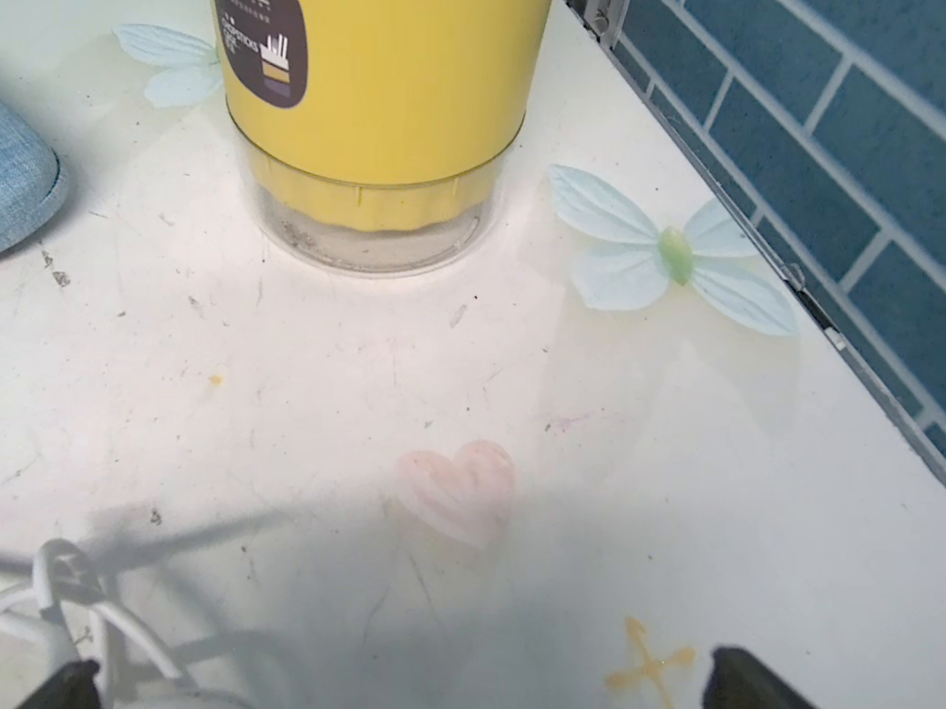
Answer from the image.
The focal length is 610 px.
Find the gripper-frame vertical offset from the pointing axis to the yellow cup seen at x=385, y=0.
a: 8.8 cm down
b: 8.8 cm up
=> b
In the direction the fingers point, how far is the yellow cup seen at x=385, y=0 ahead of the jaws?
a: 2.5 cm
b: 5.1 cm
c: 21.6 cm
d: 10.5 cm
=> d
Is the yellow cup seen at x=385, y=0 left or right of the gripper, and by how much (cm)?
=> 0.2 cm to the left
